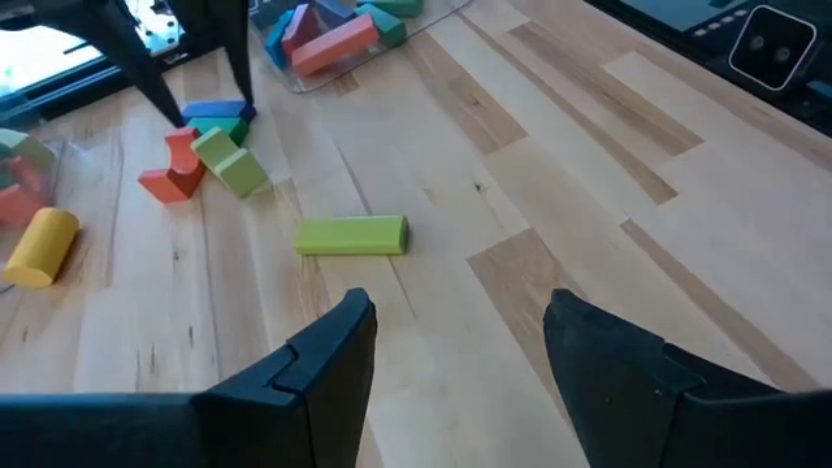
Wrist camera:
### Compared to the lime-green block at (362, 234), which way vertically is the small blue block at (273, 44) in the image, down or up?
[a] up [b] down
a

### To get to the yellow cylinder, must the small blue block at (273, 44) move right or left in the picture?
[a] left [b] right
a

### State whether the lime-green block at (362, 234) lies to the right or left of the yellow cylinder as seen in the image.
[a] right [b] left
a

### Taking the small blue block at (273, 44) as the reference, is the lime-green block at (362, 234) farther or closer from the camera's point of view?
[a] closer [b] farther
a

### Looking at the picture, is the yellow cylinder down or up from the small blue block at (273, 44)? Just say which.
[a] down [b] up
a

